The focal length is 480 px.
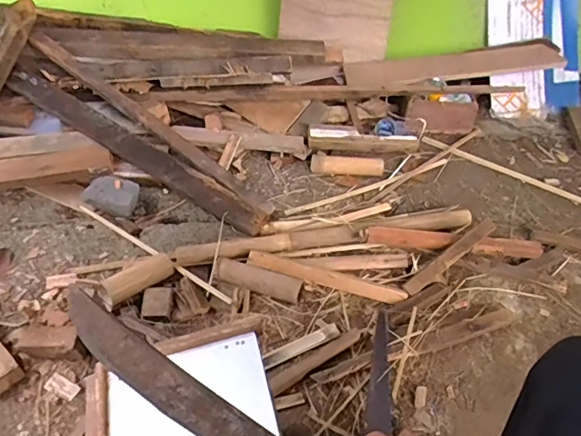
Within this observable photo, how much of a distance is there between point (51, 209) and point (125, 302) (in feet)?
1.184

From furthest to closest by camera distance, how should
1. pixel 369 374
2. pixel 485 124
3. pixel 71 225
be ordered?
pixel 485 124
pixel 71 225
pixel 369 374

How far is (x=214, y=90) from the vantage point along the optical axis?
127.6 cm

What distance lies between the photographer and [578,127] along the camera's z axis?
1489 millimetres

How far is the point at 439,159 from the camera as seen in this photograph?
1293mm

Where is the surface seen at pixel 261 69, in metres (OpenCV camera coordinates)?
(-0.071, -0.365, 1.195)

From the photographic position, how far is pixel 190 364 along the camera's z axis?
0.582m

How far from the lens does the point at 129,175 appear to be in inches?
46.70

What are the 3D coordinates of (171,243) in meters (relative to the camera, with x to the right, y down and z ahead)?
(-0.262, 0.056, 1.081)

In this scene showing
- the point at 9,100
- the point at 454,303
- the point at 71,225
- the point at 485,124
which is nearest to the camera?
the point at 454,303

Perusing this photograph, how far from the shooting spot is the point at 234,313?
0.972 meters

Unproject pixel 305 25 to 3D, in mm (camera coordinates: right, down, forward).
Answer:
(44, -545, 1371)

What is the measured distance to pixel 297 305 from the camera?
97.5cm

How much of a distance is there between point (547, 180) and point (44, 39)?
1.350 meters

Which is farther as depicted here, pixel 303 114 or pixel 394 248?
pixel 303 114

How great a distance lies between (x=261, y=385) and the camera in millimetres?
562

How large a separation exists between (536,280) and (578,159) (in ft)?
1.841

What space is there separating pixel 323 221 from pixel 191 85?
1.584ft

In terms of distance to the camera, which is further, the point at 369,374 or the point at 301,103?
the point at 301,103

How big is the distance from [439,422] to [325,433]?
0.205 meters

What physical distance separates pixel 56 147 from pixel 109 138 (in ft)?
0.466

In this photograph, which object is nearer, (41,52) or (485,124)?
(41,52)

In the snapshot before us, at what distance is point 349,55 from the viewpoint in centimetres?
140.9
